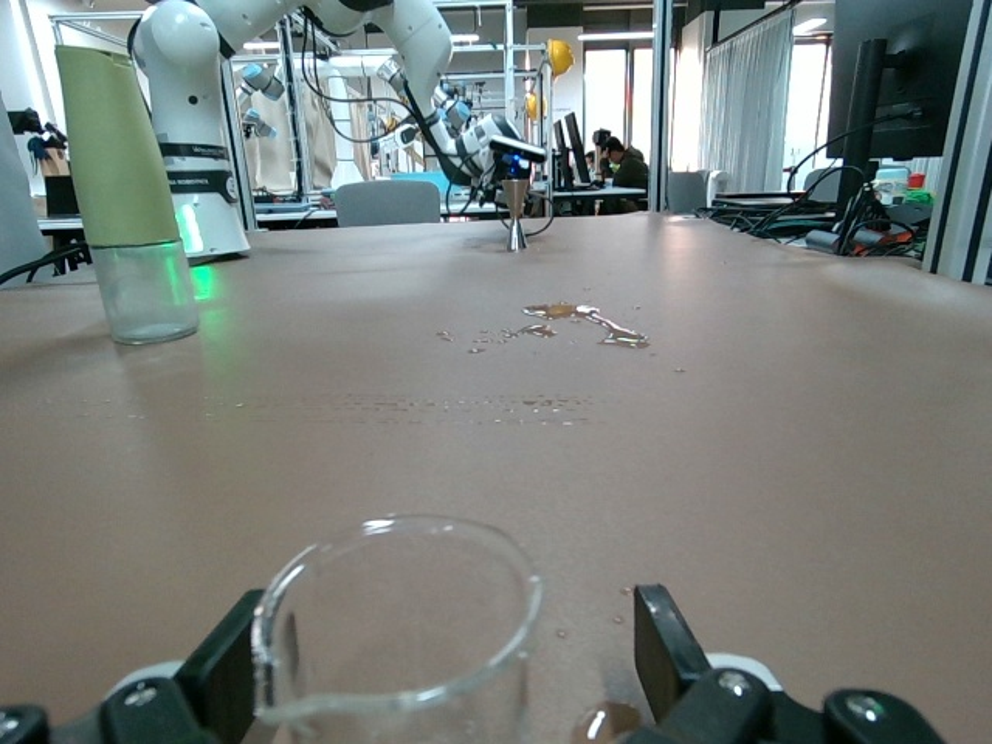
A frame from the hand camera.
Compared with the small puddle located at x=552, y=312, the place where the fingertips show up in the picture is lower.
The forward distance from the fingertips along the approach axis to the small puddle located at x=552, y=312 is 0.427 m.
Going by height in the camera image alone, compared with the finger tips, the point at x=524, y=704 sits lower.
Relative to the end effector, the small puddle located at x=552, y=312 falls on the right.
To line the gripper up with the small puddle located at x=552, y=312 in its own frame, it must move 0.071 m up.
